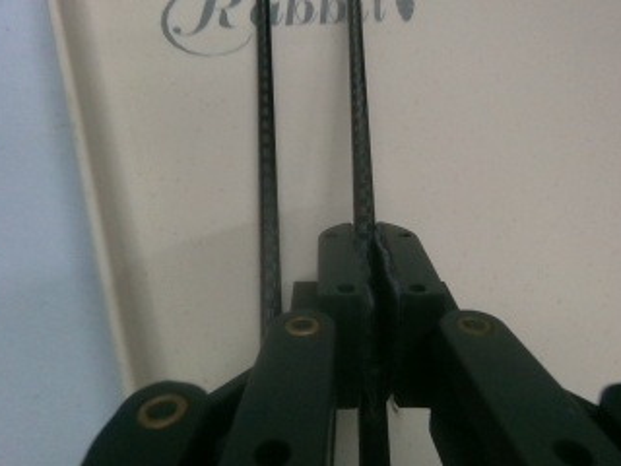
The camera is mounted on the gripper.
I'm wondering how far the smooth beige tray at (544, 146) is from the surface at (266, 53).
A: 6.5 cm
B: 3.8 cm
C: 11.1 cm
-> C: 11.1 cm
How far away from the viewer does the surface at (196, 98) sit?
A: 21.6 cm
B: 35.4 cm
C: 58.1 cm
D: 13.2 cm
-> D: 13.2 cm
From the surface at (391, 45), how far is the surface at (352, 70)?
A: 2.4 cm
B: 4.0 cm
-> A: 2.4 cm
Estimate the camera's range to the smooth beige tray at (544, 146).
A: 59.4 cm
B: 31.0 cm
C: 114.0 cm
D: 16.1 cm
-> D: 16.1 cm
In this image, which is closer: the surface at (546, 222) or the surface at (12, 131)?
A: the surface at (546, 222)
B: the surface at (12, 131)
-> B: the surface at (12, 131)
Camera-to-surface at (266, 53) range?
A: 14.3 cm
B: 6.6 cm
C: 3.0 cm
D: 1.4 cm
-> A: 14.3 cm
Tell me: the surface at (526, 286) or the surface at (391, 45), which is nearer the camera?
A: the surface at (391, 45)
B: the surface at (526, 286)
-> B: the surface at (526, 286)
